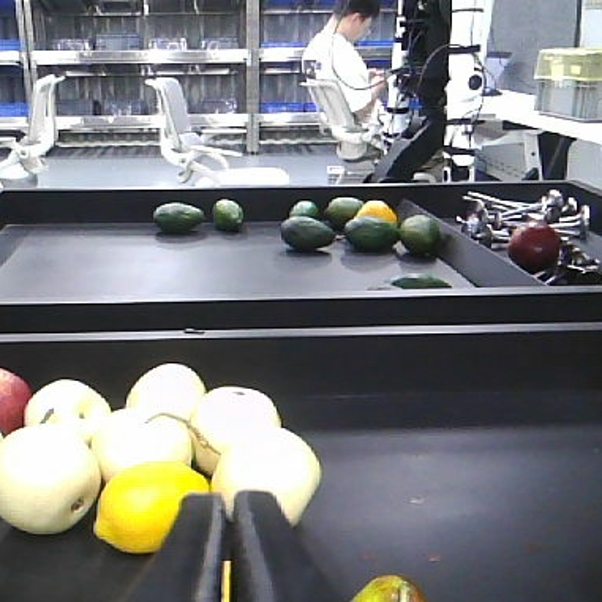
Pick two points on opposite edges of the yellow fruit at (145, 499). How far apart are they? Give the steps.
True span ≈ 7.6 cm
Opposite edges: (109, 543), (177, 463)
Span in pixels = √((177 − 109)² + (543 − 463)²) = 105 px
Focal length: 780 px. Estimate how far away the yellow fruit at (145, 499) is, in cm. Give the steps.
Distance from the camera = focal length × true span / span in pixels = 780 × 7.6 / 105 = 56.5 cm
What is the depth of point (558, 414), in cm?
79.7
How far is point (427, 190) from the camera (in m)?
1.59
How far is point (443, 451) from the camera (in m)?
0.73
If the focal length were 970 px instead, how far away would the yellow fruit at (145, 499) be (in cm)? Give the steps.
Distance from the camera = focal length × true span / span in pixels = 970 × 7.6 / 105 = 70.2 cm
